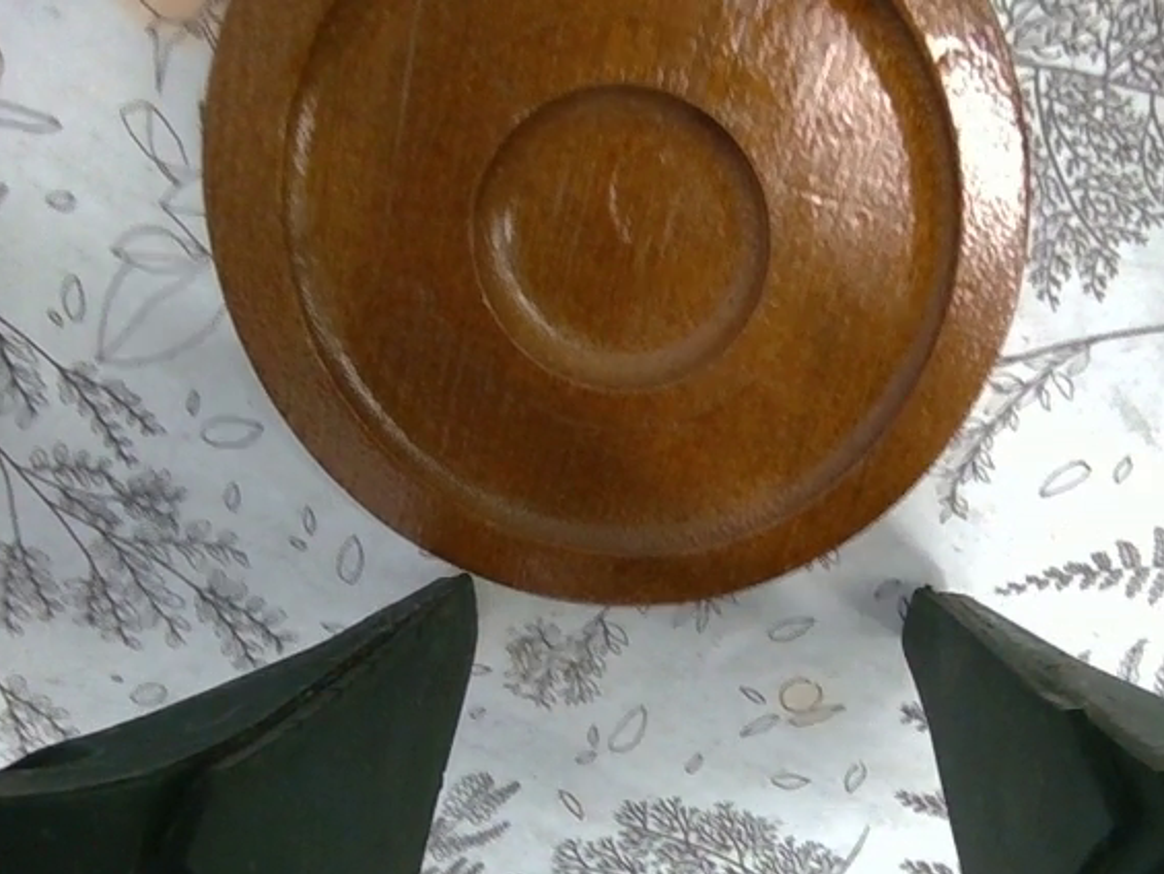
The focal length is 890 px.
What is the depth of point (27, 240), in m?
0.129
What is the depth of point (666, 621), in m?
0.153
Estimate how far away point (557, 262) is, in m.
0.124
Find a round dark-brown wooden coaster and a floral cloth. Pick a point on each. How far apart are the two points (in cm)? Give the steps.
Round dark-brown wooden coaster: at (619, 231), depth: about 12.3 cm
Floral cloth: at (114, 547), depth: about 14.8 cm
Gap across the image: about 9.9 cm
Depth gap = 14.8 - 12.3 = 2.5 cm
Total distance = sqrt(gap across the image^2 + depth gap^2) = sqrt(9.9^2 + 2.5^2) = 10.2 cm
